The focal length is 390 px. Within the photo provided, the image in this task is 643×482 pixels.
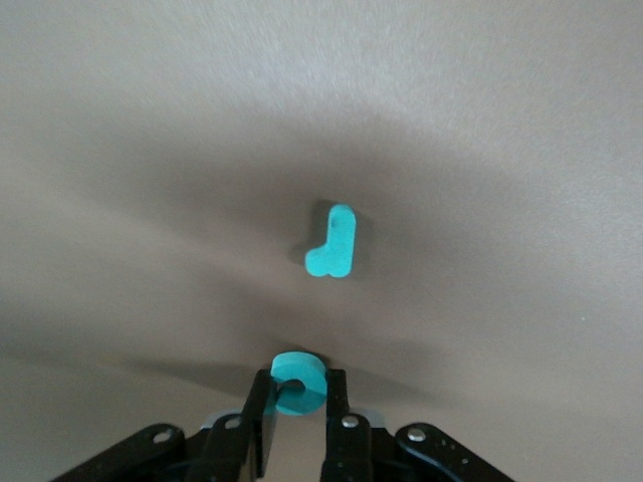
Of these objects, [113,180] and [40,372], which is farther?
[40,372]

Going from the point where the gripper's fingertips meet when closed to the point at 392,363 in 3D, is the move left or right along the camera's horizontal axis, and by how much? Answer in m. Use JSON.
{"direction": "right", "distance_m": 0.039}

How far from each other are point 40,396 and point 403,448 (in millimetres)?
153

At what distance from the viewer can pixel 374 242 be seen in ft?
0.48

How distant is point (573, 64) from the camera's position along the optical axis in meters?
0.13

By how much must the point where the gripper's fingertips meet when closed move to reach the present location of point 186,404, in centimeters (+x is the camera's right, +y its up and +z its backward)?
(-4.9, -0.6, -0.2)

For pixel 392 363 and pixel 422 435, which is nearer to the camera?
pixel 422 435

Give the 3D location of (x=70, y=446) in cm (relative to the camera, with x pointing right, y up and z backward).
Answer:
(-11.3, -9.0, -17.2)

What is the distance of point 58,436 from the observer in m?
0.17

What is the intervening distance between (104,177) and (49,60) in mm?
39

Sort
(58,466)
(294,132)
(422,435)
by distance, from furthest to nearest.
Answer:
1. (58,466)
2. (294,132)
3. (422,435)

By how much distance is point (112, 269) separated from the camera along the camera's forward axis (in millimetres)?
146

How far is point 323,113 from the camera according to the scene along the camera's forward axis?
0.429 feet

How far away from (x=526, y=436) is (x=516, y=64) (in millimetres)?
158

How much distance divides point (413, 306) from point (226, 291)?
7.3 cm

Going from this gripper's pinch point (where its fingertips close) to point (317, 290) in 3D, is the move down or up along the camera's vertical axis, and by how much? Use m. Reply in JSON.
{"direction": "up", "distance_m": 0.045}

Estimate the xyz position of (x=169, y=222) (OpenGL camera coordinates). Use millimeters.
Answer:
(-57, 8, -141)

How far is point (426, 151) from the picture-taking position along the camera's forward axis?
13.6 centimetres

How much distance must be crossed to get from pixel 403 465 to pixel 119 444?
0.08 m

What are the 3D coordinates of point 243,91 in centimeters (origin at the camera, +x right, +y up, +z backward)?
(-2.7, 5.1, -12.8)

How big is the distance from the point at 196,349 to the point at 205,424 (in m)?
0.03

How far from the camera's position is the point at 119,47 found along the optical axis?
0.12m

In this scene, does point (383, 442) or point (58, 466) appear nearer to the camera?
point (383, 442)

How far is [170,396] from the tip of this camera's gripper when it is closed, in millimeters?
56

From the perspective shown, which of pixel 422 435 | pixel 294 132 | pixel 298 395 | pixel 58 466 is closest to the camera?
pixel 422 435

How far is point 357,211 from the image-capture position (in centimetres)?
14.2

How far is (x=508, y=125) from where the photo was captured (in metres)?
0.13
